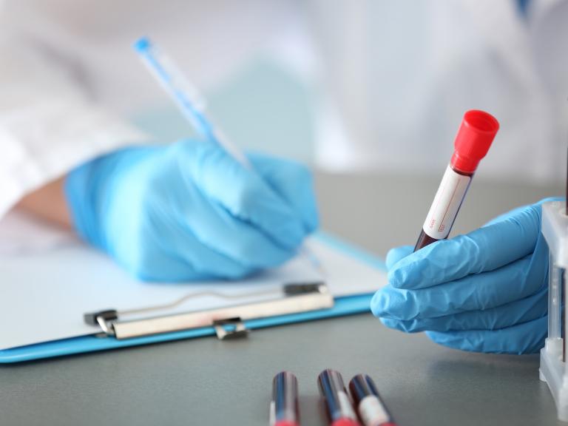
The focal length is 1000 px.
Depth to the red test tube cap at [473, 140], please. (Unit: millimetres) 373
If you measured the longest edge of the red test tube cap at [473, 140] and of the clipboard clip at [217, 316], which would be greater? clipboard clip
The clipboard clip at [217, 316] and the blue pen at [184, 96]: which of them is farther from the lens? blue pen
